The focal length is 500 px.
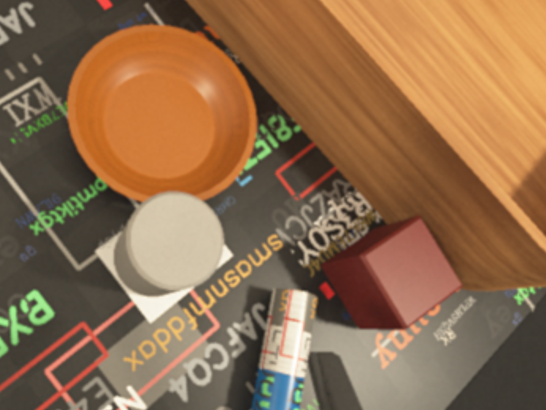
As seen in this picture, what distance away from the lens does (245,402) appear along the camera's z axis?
0.203m

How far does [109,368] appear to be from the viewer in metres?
0.184

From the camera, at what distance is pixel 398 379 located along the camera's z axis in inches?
9.19

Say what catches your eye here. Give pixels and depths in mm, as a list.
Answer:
- bowl (161, 114): 213 mm
- bin (474, 19): 299 mm
- cube (392, 276): 204 mm
- cylinder (169, 245): 158 mm
- battery (281, 376): 193 mm

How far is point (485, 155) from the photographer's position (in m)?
0.280

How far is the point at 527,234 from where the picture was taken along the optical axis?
19.9cm
